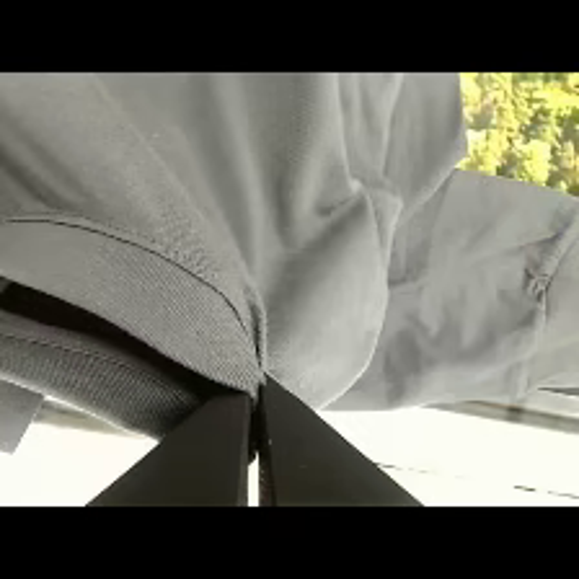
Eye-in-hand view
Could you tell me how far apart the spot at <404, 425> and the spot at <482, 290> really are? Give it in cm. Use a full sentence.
From the spot at <404, 425> to the spot at <482, 290> it is 10.1 centimeters.

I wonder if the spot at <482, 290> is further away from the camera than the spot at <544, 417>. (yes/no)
No

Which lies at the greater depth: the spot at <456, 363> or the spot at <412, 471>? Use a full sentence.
Of the spot at <456, 363> and the spot at <412, 471>, the camera is farther from the spot at <412, 471>.

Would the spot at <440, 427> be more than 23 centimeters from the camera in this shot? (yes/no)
Yes

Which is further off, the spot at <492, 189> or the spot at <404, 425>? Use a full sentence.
Seen from the camera, of the spot at <492, 189> and the spot at <404, 425> the further one is the spot at <404, 425>.

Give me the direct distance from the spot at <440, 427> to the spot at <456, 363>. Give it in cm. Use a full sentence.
The real-world distance between the spot at <440, 427> and the spot at <456, 363> is approximately 7.9 centimeters.

